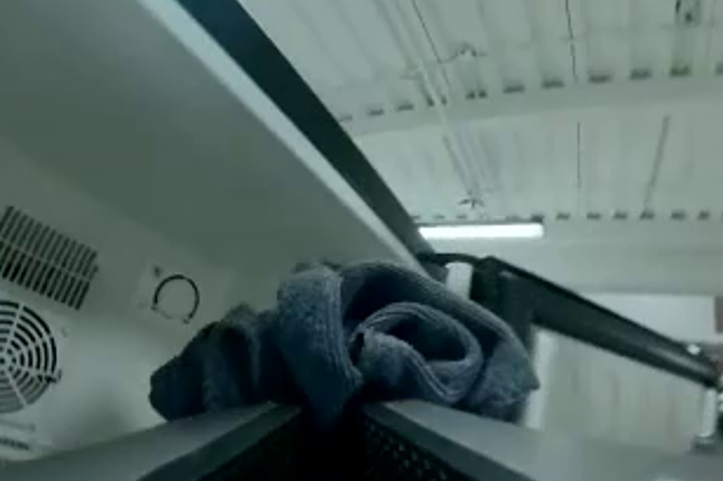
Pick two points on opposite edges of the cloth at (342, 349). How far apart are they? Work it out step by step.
Actual size: about 4.2 cm
Endpoints: (340, 271), (344, 409)
Apparent size = sqrt((344 - 340)^2 + (409 - 271)^2) = 138 px
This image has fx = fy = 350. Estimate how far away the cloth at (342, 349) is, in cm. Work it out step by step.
Distance from the camera = focal length * actual size / apparent size = 350 * 4.2 / 138 = 10.7 cm
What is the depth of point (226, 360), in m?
0.101
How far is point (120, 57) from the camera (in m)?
0.107
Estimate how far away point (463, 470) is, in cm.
6.0
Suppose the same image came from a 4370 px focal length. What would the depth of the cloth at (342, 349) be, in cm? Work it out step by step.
Distance from the camera = focal length * actual size / apparent size = 4370 * 4.2 / 138 = 133.0 cm
